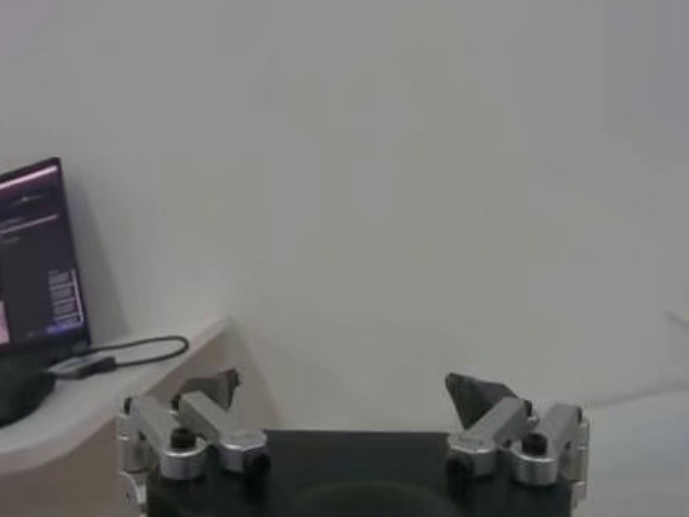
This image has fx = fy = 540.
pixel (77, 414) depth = 407 mm.
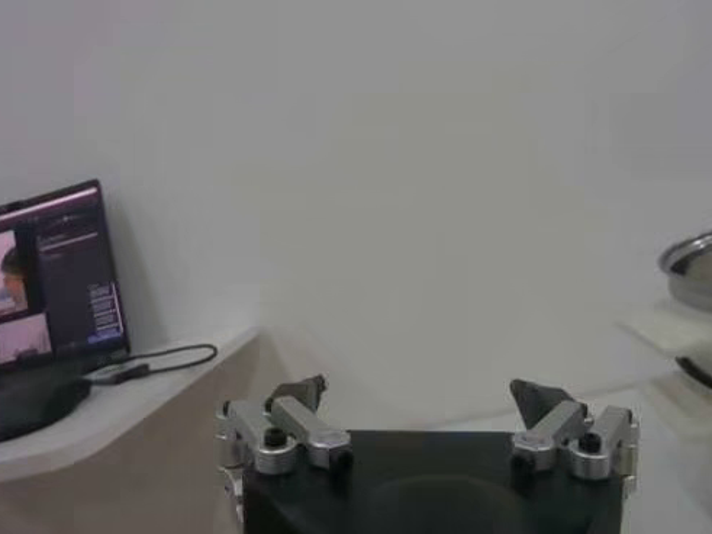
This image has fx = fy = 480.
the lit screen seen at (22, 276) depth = 749 mm.
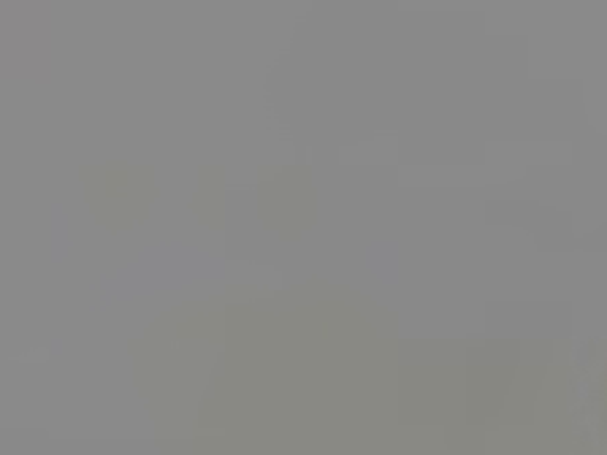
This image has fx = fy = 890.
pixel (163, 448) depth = 638 mm.
